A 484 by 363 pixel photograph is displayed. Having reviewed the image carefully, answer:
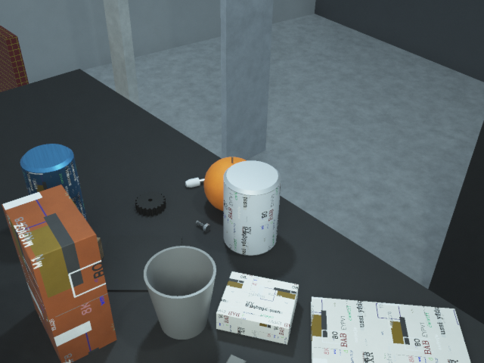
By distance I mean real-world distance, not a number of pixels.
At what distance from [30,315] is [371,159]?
2.214 metres

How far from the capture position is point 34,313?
61.9 cm

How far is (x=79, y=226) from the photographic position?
504 mm

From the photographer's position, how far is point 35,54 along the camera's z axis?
3198 millimetres

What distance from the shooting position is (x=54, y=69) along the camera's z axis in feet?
10.879

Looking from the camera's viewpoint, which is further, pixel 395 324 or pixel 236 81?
pixel 236 81

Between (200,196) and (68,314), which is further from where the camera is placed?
(200,196)

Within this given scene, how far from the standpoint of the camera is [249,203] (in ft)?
2.119

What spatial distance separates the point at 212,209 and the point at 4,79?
1.634 meters

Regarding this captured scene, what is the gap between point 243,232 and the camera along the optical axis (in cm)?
67.6

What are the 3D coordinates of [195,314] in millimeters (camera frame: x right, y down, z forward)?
(-50, 144, 565)

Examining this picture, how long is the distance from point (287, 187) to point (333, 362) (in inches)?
73.83

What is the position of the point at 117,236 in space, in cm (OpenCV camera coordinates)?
(-17.3, 7.6, 72.7)

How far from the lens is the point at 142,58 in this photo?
3599mm

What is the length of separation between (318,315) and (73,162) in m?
0.364

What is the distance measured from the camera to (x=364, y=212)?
7.498ft

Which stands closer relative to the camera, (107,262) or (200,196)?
(107,262)

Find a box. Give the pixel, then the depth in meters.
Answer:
(62, 271), 0.495 meters
